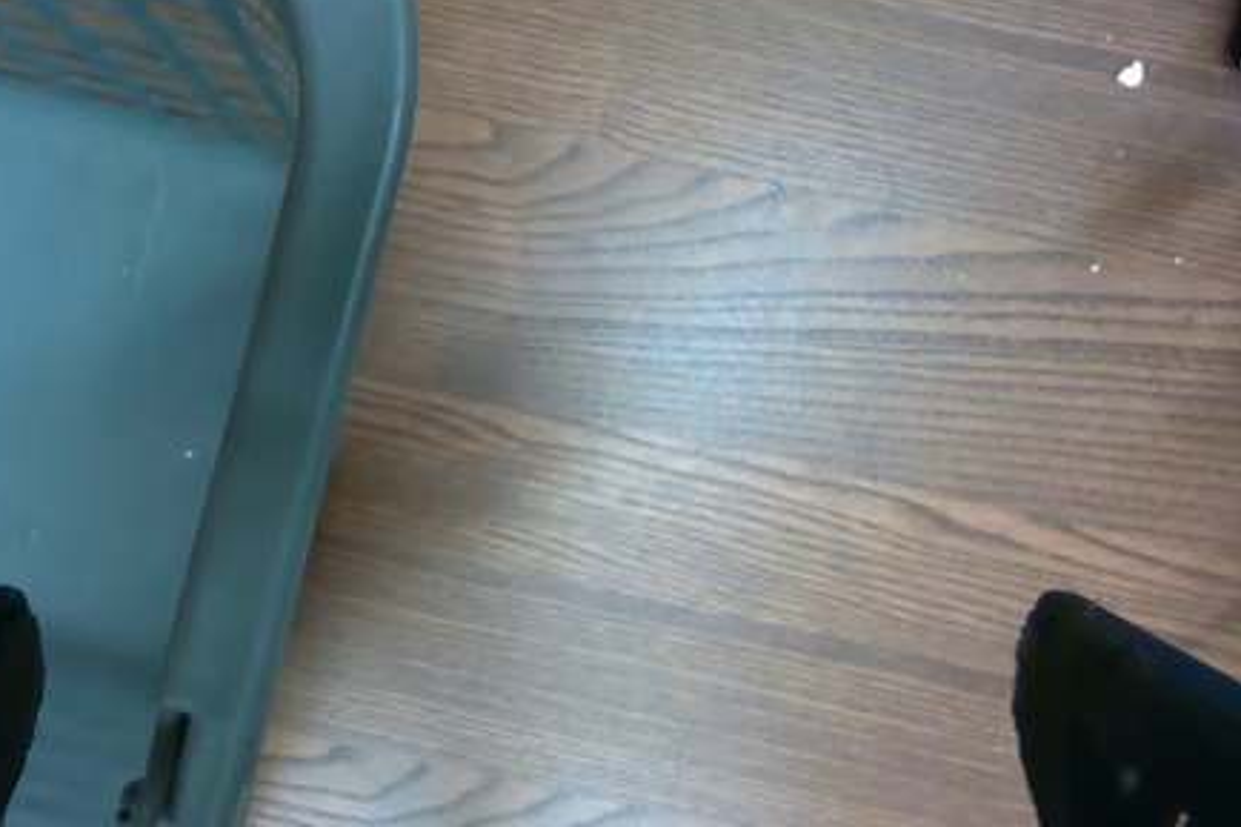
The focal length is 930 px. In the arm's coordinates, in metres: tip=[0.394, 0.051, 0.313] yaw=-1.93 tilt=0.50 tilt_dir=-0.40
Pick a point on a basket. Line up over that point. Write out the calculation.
Basket: at (7, 35)
Where the gripper would land: (497, 418)
Error right in the picture ~ -0.182 m
Error up in the picture ~ 0.144 m
Picture right, in the arm's axes = (cos(yaw), sin(yaw)) = (cos(-1.93), sin(-1.93)) = (-0.352, -0.936)
Picture up, in the arm's axes = (-sin(yaw), cos(yaw)) = (0.936, -0.352)
Move = error right * picture right + error up * picture up = -0.182 * (-0.352, -0.936) + 0.144 * (0.936, -0.352) = (0.199, 0.120) m
New position = tip + move = (0.394, 0.051) + (0.199, 0.120) = (0.593, 0.171) m
Distance to move = sqrt(0.199**2 + 0.120**2) = 0.232 m
Lined up before moving (within 0.02 m)? 0.232 >= 0.02, so no
